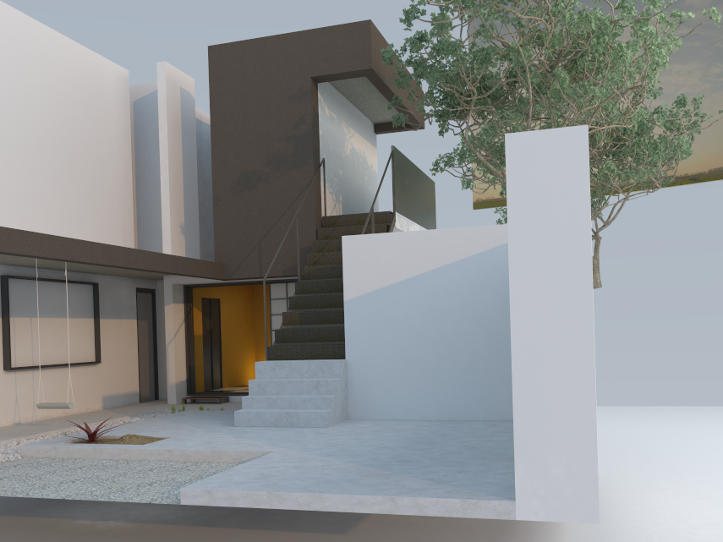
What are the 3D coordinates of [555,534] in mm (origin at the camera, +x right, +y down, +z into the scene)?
(1696, 2294, 6341)

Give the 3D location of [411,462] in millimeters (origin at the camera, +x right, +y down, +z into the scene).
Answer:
(401, 1538, 5887)

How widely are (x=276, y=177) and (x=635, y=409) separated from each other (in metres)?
9.20

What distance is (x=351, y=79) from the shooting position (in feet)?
41.0

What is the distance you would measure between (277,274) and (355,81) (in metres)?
3.48

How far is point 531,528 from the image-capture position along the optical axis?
655 cm

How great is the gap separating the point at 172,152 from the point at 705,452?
31.5ft

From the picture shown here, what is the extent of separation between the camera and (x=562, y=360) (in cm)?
445

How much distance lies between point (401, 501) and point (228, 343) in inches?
400

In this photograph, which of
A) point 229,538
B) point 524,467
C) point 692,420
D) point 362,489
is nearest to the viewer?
point 524,467

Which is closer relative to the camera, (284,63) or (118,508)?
(118,508)

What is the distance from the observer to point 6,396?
32.7ft

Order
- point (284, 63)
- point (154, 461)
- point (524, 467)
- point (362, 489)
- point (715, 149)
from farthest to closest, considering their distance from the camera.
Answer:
point (715, 149) > point (284, 63) > point (154, 461) > point (362, 489) > point (524, 467)

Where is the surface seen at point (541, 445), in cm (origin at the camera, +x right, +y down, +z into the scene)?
(109, 105, 444)

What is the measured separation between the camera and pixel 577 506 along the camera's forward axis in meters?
4.36

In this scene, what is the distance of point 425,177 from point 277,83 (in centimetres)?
346

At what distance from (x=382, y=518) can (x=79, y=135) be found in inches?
318

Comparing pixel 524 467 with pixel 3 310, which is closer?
pixel 524 467

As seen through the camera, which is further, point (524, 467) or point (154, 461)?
point (154, 461)

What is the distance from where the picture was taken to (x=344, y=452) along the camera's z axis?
6.49 m

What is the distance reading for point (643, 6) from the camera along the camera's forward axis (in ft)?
69.9

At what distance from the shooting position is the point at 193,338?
43.0ft

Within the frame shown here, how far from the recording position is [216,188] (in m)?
12.1
